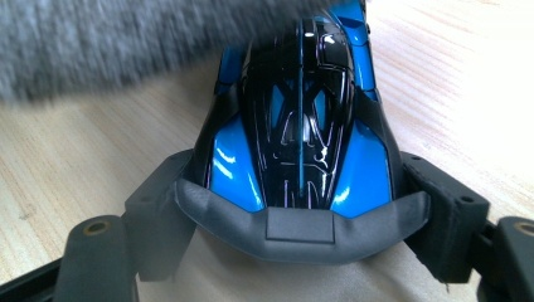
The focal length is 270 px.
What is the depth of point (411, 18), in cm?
16.3
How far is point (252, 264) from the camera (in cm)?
9.5
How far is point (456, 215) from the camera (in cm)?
6.2
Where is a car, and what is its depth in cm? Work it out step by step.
Pixel: (291, 185)
Edge pixels: (176, 189), (385, 120)
Size in the image = √((385 - 176)² + (189 - 120)²) = 220 px
Real size ≈ 6.1 cm
Distance = focal length · real size / size in the image = 270 · 6.1 / 220 = 7.5 cm
